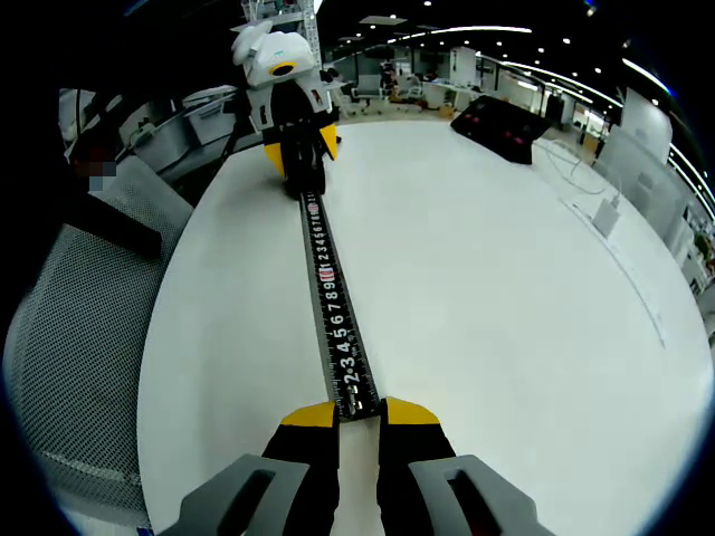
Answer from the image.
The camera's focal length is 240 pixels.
Is it the case that the spot at column 517, row 315 lies farther from the camera than the spot at column 467, row 160?
[A] Yes
[B] No
Answer: B
How much farther than the spot at column 437, row 375 is the spot at column 505, row 187 from the camera?
[A] 13.2 centimetres
[B] 27.7 centimetres
Answer: A
Is the gap between the camera and the spot at column 304, row 219 smaller than 40 centimetres?
[A] No
[B] Yes
Answer: B
How far from the camera would you say the spot at column 199, row 142 is?
[A] 175.9 centimetres
[B] 101.7 centimetres
Answer: B
Find the distance between the spot at column 345, row 209 and the camera.
[A] 5.2 centimetres
[B] 53.9 centimetres
[C] 24.7 centimetres
[D] 11.3 centimetres
Answer: C
